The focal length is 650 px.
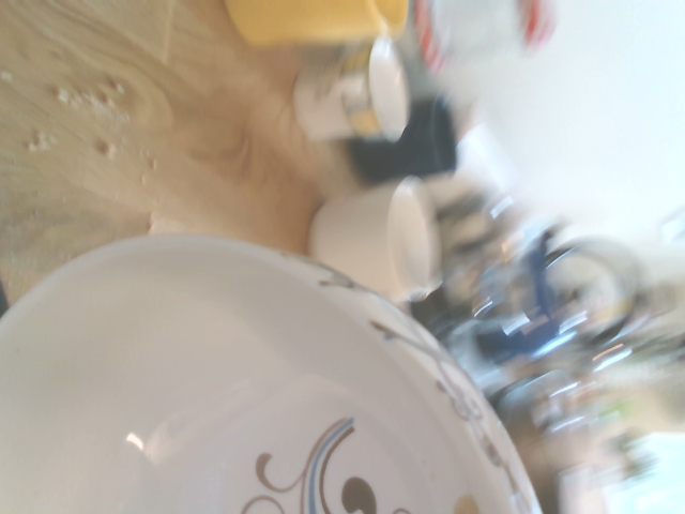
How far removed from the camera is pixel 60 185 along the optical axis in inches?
12.69

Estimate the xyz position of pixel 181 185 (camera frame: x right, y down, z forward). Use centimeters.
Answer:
(-10.1, -4.1, 40.5)

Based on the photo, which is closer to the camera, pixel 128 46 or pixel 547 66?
pixel 128 46

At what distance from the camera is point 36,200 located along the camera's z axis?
309mm

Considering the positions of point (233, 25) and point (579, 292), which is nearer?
point (233, 25)

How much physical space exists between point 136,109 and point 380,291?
23.7cm

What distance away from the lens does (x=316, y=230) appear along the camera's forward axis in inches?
21.30

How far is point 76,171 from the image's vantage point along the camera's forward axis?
332mm

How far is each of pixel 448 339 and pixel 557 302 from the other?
19.8 cm

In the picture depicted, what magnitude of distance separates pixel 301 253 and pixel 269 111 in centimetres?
11.6

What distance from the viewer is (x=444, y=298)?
0.797 m

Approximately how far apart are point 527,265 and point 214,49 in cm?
62.4

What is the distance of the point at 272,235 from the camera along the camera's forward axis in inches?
19.51

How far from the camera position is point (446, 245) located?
0.796m

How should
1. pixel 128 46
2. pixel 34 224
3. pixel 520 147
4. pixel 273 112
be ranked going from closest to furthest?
pixel 34 224 < pixel 128 46 < pixel 273 112 < pixel 520 147

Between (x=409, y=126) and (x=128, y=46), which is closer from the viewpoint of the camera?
(x=128, y=46)

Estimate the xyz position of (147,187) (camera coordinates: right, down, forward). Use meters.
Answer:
(-0.114, -0.036, 0.377)

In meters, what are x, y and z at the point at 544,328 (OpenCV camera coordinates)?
(0.290, 0.112, 0.947)

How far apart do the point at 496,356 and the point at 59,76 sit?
0.824 m

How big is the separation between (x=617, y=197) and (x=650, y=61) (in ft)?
0.832

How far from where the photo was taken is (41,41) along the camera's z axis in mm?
318

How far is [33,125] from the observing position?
311 mm

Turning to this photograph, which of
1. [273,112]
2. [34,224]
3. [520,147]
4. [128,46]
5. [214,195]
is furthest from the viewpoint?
[520,147]
